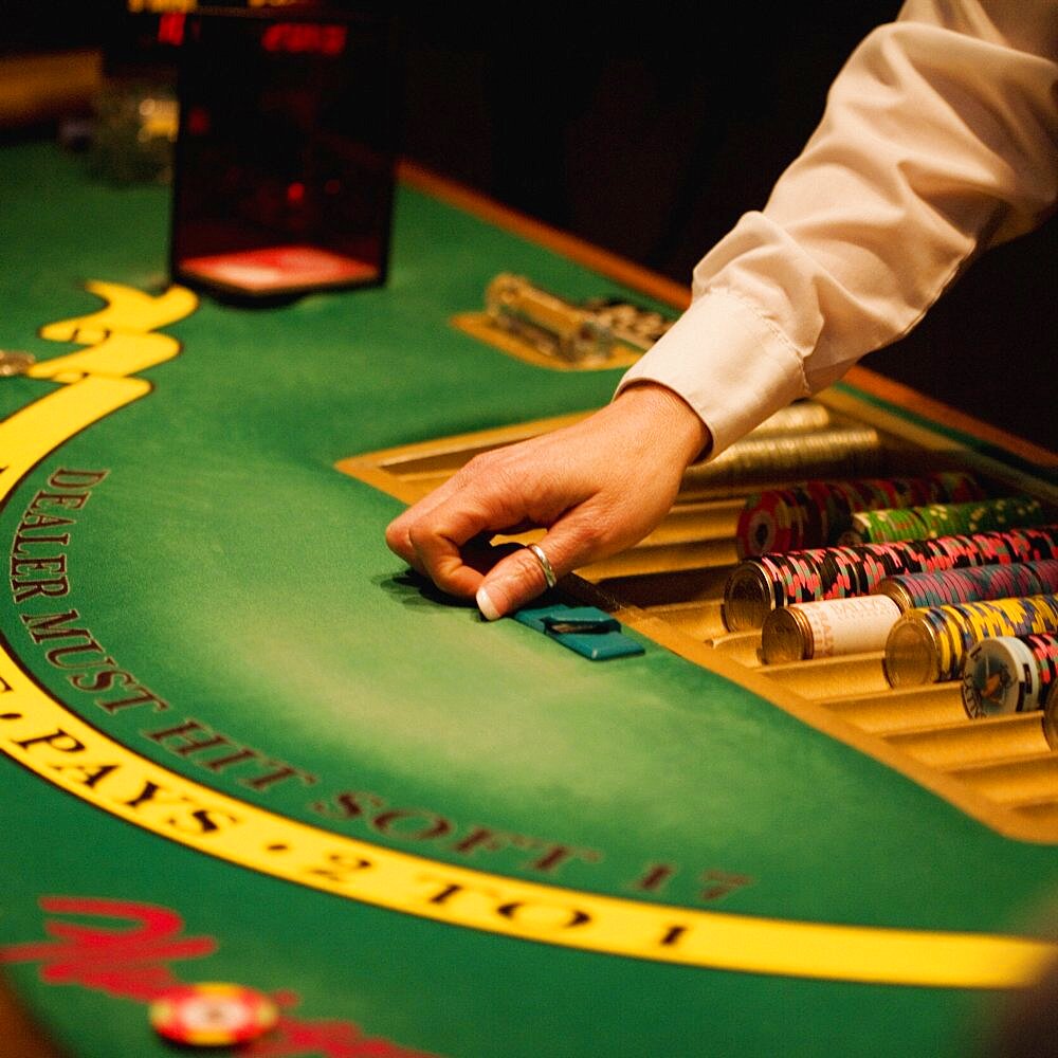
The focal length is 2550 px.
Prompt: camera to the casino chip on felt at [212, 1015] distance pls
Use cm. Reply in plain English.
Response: The distance from the camera to the casino chip on felt at [212, 1015] is 76.3 cm.

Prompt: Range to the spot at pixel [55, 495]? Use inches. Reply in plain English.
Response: The range from the camera to the spot at pixel [55, 495] is 44.3 in.

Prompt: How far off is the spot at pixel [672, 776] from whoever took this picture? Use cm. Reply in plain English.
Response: Measured from the camera, the spot at pixel [672, 776] is 91.3 cm away.

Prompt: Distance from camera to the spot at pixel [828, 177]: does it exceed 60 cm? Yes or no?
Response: Yes

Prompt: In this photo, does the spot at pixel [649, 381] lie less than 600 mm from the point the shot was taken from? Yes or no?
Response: No

